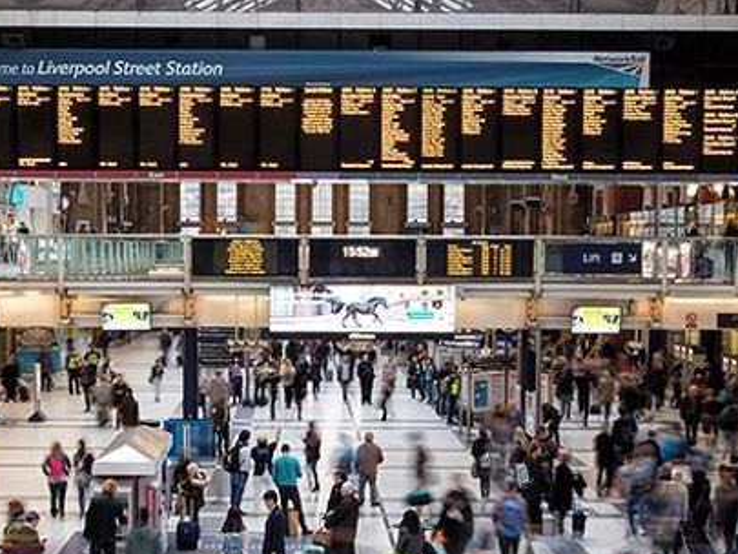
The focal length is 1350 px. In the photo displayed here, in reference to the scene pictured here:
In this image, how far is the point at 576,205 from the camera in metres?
38.5

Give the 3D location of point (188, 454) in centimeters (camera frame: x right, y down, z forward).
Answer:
(-304, 296, 2262)

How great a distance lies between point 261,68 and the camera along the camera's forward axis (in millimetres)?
22183

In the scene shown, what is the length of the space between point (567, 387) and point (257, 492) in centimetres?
1376

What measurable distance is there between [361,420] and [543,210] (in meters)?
7.73

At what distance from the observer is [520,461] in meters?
21.5

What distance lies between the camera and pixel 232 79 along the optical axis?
22151mm

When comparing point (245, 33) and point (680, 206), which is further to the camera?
point (680, 206)

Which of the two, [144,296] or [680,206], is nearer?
[144,296]

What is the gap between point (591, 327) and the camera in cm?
2372

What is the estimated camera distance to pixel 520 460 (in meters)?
21.4

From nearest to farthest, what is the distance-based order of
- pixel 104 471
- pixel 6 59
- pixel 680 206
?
pixel 104 471
pixel 6 59
pixel 680 206

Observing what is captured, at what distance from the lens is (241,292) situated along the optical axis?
2418 cm

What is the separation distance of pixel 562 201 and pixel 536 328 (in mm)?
11870

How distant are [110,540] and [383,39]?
33.9 feet

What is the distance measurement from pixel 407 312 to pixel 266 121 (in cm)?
401

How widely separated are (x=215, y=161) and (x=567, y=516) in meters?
7.96

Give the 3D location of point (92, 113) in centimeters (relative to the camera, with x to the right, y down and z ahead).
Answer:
(-458, -270, 2197)

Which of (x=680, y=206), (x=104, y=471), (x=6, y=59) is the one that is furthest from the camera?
(x=680, y=206)

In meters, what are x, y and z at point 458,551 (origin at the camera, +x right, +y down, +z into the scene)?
(1.04, 3.24, 16.26)

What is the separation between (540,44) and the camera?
22.4m

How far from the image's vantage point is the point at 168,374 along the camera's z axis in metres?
43.7
